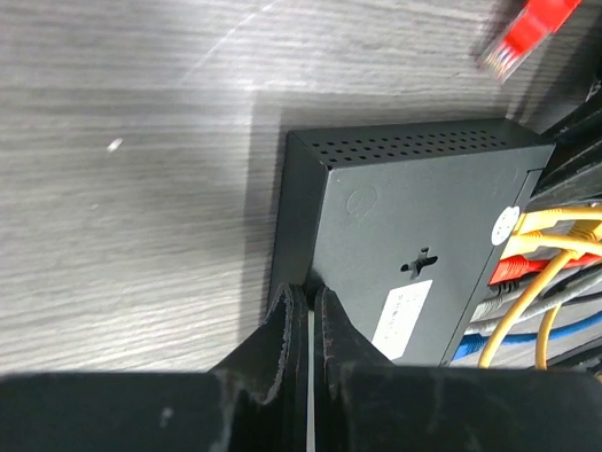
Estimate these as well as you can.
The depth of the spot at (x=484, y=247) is 0.182 m.
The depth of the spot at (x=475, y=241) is 0.177 m.
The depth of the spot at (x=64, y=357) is 0.146 m.
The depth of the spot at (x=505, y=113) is 0.179 m.
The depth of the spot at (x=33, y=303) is 0.131 m.
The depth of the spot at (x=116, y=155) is 0.118 m.
